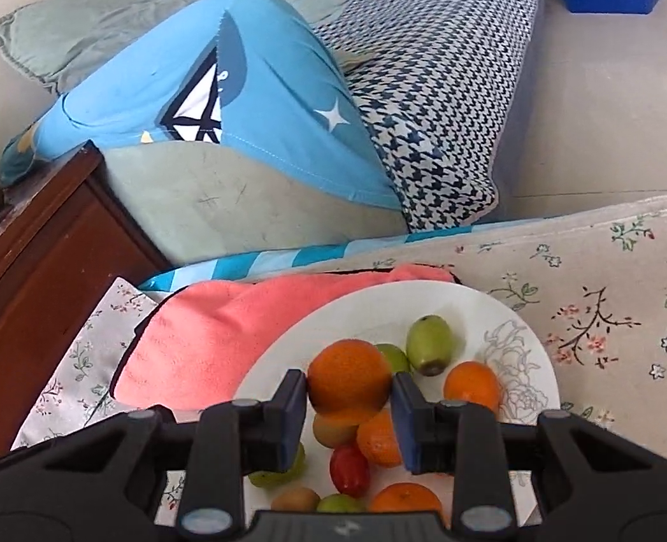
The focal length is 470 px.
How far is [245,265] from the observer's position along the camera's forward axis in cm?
48.5

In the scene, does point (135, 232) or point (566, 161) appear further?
point (566, 161)

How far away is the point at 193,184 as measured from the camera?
46.0cm

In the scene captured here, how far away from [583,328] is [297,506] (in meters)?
0.189

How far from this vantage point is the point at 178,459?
0.288 feet

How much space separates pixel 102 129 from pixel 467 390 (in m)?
0.434

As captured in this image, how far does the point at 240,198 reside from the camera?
448 mm

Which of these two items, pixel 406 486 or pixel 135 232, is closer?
pixel 406 486

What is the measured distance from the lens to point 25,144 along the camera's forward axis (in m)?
0.560

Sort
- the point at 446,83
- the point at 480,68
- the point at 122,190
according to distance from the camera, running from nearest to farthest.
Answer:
the point at 122,190, the point at 446,83, the point at 480,68

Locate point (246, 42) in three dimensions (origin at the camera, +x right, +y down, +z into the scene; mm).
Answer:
(-65, -169, 318)

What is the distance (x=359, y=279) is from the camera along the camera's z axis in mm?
353

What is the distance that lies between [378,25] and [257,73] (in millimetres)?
530

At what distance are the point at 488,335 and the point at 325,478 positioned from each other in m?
0.124

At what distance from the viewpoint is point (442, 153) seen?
0.466 meters

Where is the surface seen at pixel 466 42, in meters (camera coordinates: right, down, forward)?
(0.202, -0.352, 0.651)

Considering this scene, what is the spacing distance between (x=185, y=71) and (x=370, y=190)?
7.34 inches

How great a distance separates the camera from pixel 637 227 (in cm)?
27.2

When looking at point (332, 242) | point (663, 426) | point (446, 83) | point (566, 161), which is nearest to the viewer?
point (663, 426)

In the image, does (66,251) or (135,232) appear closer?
(66,251)

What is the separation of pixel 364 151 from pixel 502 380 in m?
0.224

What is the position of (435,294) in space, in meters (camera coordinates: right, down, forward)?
(0.065, 0.015, 0.299)

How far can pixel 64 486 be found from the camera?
5.8 centimetres
